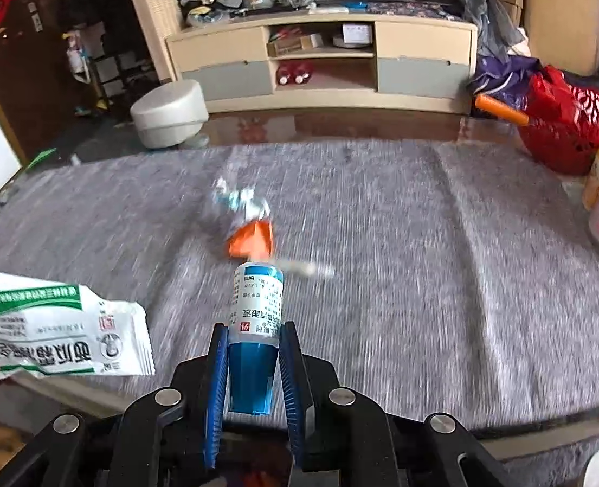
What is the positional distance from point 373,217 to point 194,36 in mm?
1474

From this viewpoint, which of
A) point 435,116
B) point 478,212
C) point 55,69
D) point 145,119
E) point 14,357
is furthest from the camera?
point 55,69

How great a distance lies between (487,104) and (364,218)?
11.47 inches

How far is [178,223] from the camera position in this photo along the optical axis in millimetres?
387

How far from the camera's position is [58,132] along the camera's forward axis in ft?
6.137

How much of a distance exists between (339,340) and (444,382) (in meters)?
0.094

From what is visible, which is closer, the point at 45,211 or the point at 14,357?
the point at 14,357

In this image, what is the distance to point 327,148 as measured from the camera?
0.477m

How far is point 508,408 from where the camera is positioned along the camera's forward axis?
201mm

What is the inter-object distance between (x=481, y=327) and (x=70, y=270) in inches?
17.85

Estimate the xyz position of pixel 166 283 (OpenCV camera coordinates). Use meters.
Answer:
(-0.133, 0.041, 0.316)

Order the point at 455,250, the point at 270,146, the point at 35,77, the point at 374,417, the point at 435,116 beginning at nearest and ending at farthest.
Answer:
the point at 374,417, the point at 455,250, the point at 270,146, the point at 435,116, the point at 35,77

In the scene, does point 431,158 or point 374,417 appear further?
point 431,158

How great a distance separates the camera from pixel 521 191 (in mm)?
380

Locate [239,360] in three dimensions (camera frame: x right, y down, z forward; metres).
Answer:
(-0.020, 0.040, 0.107)

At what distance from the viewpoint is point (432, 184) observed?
1.311 ft

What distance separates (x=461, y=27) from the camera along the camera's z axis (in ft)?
3.715

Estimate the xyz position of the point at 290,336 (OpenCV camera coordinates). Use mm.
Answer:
(-2, 31, 108)

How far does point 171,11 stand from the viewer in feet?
4.408

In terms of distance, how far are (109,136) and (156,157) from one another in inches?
55.44

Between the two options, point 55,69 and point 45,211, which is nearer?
point 45,211

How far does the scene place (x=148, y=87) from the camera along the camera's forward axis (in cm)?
179.4

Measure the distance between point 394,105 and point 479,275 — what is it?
1.393 m
